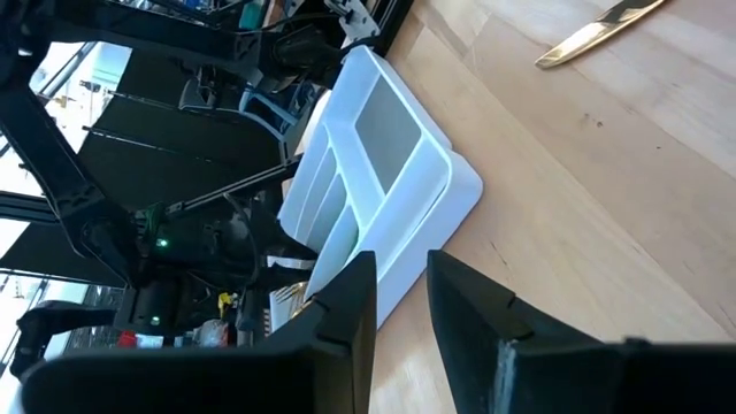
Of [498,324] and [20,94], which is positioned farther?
[20,94]

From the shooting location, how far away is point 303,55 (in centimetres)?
49.5

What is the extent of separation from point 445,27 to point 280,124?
226.7 cm

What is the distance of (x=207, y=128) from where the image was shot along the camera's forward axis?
3.746 meters

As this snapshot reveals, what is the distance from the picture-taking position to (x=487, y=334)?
66mm

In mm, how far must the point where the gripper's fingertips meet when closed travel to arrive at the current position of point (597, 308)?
156

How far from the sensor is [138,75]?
3897mm

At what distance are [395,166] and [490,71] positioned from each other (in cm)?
14.4

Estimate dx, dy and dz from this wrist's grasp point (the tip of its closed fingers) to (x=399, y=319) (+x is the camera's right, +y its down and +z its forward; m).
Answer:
(0.022, 0.092, 0.258)

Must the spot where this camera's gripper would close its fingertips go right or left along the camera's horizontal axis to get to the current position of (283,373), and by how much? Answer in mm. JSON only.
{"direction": "left", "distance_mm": 18}

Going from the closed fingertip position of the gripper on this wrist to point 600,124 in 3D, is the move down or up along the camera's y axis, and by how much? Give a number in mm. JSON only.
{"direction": "up", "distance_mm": 67}

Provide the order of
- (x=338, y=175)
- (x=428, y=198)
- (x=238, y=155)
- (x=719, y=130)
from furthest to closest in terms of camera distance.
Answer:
(x=238, y=155) > (x=338, y=175) > (x=428, y=198) > (x=719, y=130)

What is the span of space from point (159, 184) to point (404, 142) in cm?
328.8

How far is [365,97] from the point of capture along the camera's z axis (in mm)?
525

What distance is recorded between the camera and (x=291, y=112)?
245.8 centimetres

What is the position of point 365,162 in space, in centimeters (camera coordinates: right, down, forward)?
(-0.2, -5.4, 47.5)

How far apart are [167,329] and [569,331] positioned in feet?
1.480

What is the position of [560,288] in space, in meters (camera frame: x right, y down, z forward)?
(0.118, 0.050, 0.227)

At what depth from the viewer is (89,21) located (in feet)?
1.286

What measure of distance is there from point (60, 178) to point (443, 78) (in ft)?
1.324

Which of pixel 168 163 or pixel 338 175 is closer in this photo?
pixel 338 175

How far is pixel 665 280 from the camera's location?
18.1 cm

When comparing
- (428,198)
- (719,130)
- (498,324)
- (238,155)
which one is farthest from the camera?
(238,155)

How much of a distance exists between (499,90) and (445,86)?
7.8cm

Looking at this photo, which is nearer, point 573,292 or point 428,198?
point 573,292

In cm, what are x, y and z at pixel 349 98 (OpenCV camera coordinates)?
(-2.4, -14.9, 52.5)

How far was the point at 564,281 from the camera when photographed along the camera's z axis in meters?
0.226
